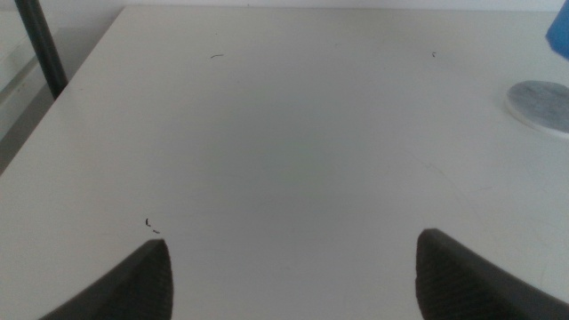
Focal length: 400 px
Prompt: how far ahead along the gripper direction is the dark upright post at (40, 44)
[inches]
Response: About 11.2 inches along the axis.

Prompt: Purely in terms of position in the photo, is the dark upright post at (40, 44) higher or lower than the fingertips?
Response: In the photo, the dark upright post at (40, 44) appears higher than the fingertips.

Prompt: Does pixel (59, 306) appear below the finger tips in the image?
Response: Yes.

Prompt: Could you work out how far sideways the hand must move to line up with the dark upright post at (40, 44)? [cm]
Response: 22.8 centimeters to the left or so.

